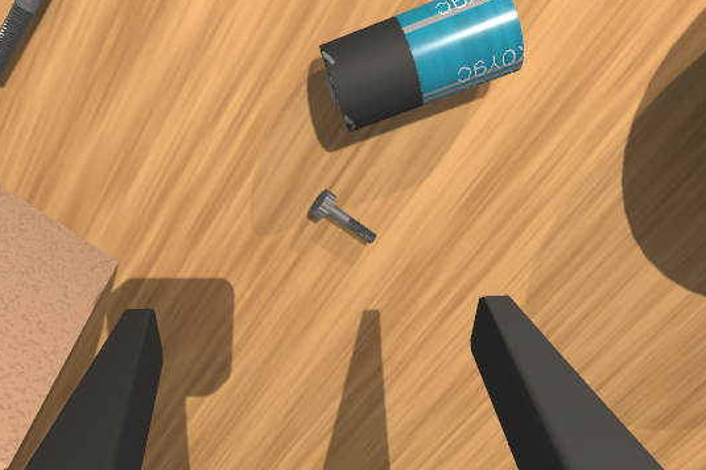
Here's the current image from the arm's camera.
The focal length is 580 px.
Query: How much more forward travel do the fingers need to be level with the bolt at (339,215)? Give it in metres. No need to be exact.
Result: 0.07 meters.
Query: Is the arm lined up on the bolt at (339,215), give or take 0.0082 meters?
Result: No.
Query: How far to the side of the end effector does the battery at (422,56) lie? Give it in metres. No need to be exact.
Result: Right: 0.03 meters.
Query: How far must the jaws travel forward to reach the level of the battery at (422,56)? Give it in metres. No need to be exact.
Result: 0.06 meters.
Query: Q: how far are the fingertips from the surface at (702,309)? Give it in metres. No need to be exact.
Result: 0.17 meters.
